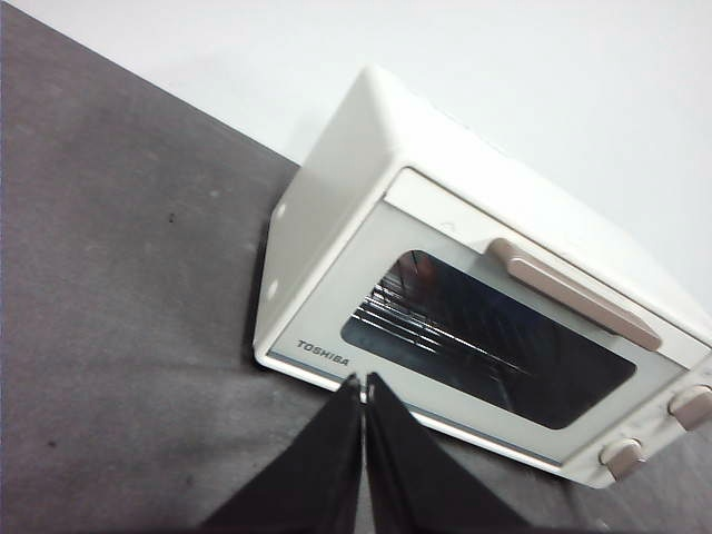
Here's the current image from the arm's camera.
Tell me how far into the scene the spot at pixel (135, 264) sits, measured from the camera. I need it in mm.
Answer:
391 millimeters
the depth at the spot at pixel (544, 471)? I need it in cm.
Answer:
50.4 centimeters
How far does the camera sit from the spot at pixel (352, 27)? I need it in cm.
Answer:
62.4 centimeters
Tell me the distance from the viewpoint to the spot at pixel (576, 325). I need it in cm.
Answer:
35.1 centimeters
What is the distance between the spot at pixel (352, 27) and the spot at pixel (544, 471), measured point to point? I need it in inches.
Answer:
21.6 inches
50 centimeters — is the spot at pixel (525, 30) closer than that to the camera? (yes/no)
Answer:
no
